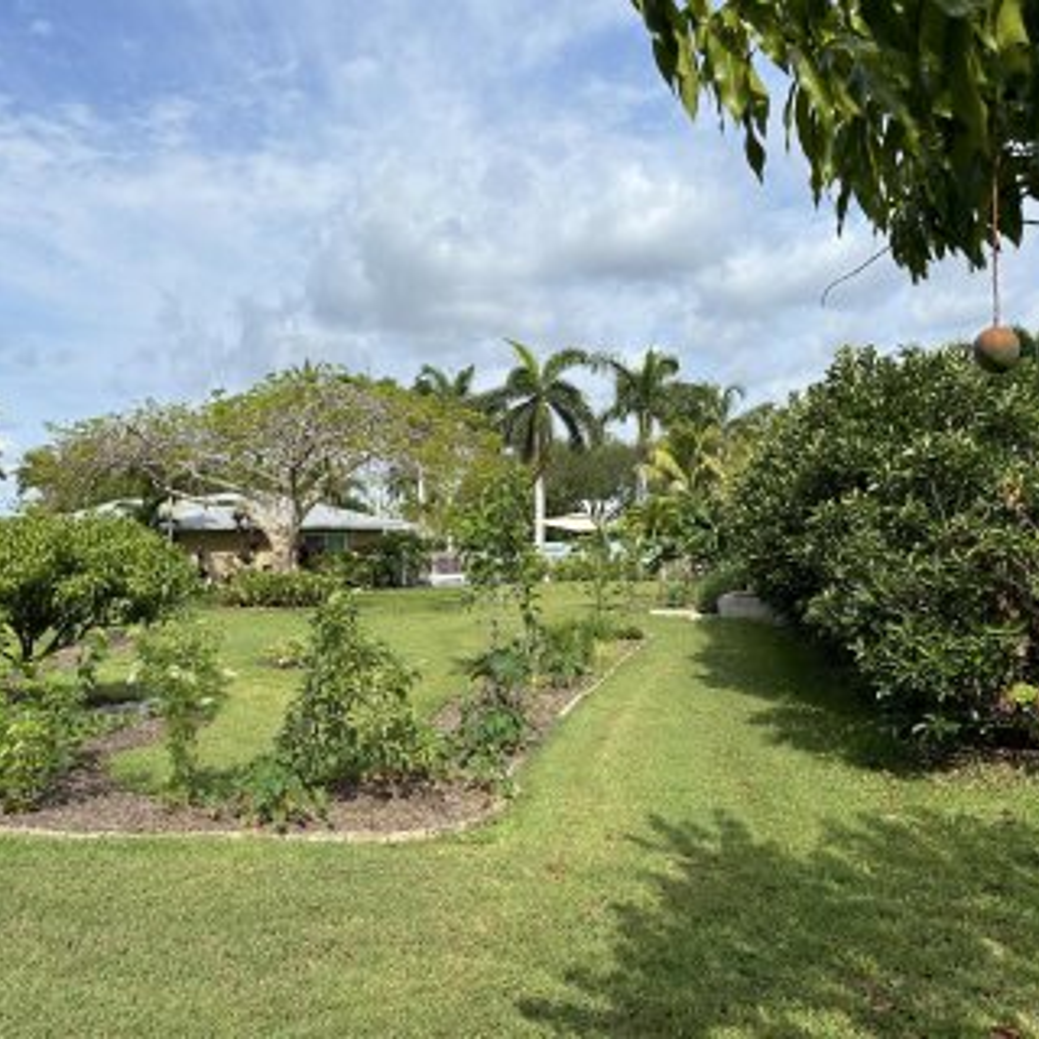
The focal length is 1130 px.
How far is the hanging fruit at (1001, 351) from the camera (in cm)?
262.9
